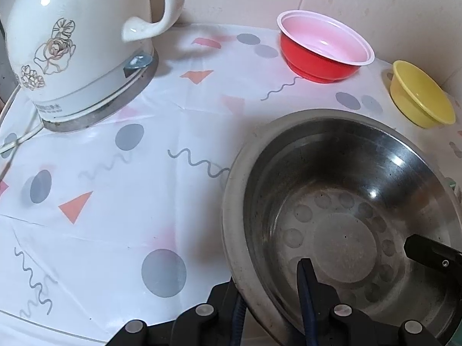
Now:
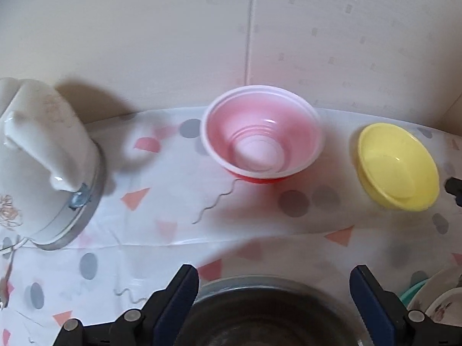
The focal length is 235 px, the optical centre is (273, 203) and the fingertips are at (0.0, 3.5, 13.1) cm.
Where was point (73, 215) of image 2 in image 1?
[122, 84]
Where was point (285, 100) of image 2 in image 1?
[338, 29]
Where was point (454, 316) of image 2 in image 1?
out of view
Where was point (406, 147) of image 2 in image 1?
[425, 84]
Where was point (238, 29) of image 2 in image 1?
out of view
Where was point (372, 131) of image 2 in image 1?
[401, 63]
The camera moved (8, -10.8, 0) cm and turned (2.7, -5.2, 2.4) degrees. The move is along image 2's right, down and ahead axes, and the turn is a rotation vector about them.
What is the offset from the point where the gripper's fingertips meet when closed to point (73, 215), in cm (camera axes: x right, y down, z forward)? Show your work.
Match in image 1: (122, 84)
Lens distortion: too large to triangulate
Depth ~ 17.6 cm
Right of the camera ~ -20.5 cm
Down from the camera ~ 1.2 cm
Offset = (right, down, depth) - fingertips = (-20.5, 1.2, 17.6) - (0.0, 3.5, 13.1) = (-20.5, -2.3, 4.5) cm
Would the fingertips close on that exact spot? no
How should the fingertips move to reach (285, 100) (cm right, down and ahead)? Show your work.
Match in image 1: (338, 29)
Lens distortion: too large to triangulate
Depth ~ 23.1 cm
Right of the camera ~ 1.3 cm
Down from the camera ~ -10.8 cm
Offset = (right, down, depth) - fingertips = (1.3, -10.8, 23.1) - (0.0, 3.5, 13.1) = (1.3, -14.3, 10.0) cm
Would the fingertips close on that exact spot? no
